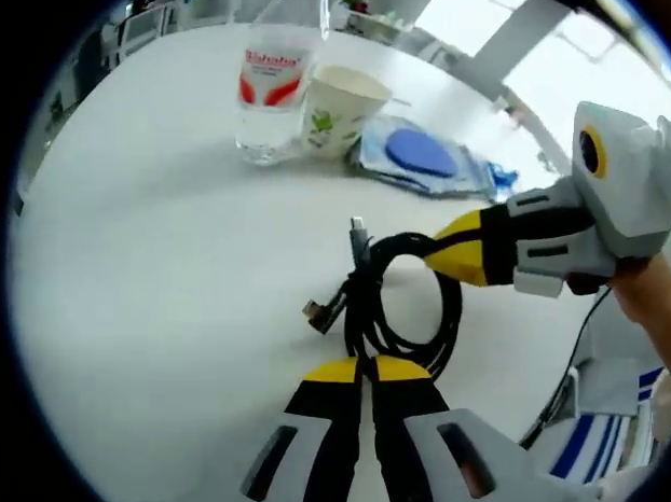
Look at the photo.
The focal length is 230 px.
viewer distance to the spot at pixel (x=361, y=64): 0.405m.
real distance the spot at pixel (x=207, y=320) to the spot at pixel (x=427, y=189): 0.248m.
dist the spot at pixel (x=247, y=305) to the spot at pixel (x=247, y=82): 0.154m.
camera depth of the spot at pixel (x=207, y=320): 0.131m.
